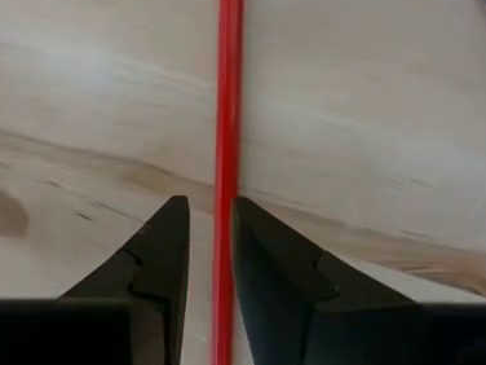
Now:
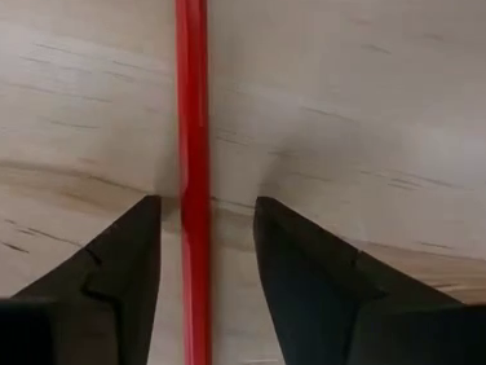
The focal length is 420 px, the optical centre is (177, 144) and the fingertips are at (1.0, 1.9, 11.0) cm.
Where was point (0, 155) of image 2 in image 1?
[78, 145]
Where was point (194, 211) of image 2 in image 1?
[225, 196]
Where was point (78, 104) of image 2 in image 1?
[140, 109]
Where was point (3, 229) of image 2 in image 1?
[76, 202]
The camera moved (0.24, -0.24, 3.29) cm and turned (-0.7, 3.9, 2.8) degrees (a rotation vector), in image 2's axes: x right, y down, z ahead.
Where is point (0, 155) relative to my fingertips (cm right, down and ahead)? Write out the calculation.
Same point in image 1: (78, 145)
Lens distortion: small
Without the rotation = (78, 145) rotated by (0.7, -3.9, -2.8) degrees = (47, 145)
Disparity in x = 47 − 0 = 47 px
Pixels from centre = 47 − 177 = -130 px
Depth = (focal length × move right − pixels from centre × move ahead) / disparity = (420 × 0.24 − (-130) × 3.29) / 47 = (100.8 − (-427.7)) / 47 = 528.5 / 47 = 11.2 cm
Right of the camera = (x − centre x) × depth / focal length = (0 − 177) × 11.2 / 420 = -4.7 cm
Down from the camera = (y − centre y) × depth / focal length = (155 − 144) × 11.2 / 420 = 0.3 cm
From the fingertips = (right, down, depth) − fingertips = (-4.7, 0.3, 11.2) − (1.0, 1.9, 11.0) = (-5.7, -1.6, 0.2) cm
Would closing now pinch that exact spot? no
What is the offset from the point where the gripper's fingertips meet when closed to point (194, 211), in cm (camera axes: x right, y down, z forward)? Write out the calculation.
Same point in image 1: (225, 196)
Lens distortion: small
Without the rotation = (225, 196) rotated by (0.7, -3.9, -2.8) degrees = (199, 189)
Disparity in y = 189 − 211 = -22 px
Pixels from centre = 189 − 144 = 45 px
Depth = (focal length × move down − pixels from centre × move ahead) / disparity = (420 × (-0.24) − 45 × 3.29) / (-22) = (-100.8 − 148.05) / (-22) = -248.85 / (-22) = 11.3 cm
Right of the camera = (x − centre x) × depth / focal length = (194 − 177) × 11.3 / 420 = 0.5 cm
Down from the camera = (y − centre y) × depth / focal length = (211 − 144) × 11.3 / 420 = 1.8 cm
From the fingertips = (right, down, depth) − fingertips = (0.5, 1.8, 11.3) − (1.0, 1.9, 11.0) = (-0.5, -0.1, 0.3) cm
Would closing now pinch that exact spot? yes
